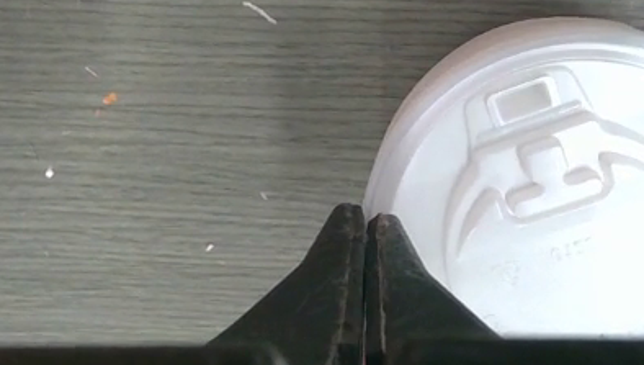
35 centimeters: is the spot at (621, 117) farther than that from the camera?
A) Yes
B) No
B

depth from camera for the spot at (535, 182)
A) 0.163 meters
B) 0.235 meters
A

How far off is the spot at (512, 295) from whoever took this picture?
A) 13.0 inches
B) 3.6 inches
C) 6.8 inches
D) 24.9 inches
C

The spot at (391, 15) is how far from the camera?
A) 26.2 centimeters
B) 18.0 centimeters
B

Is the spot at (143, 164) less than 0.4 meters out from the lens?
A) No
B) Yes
B

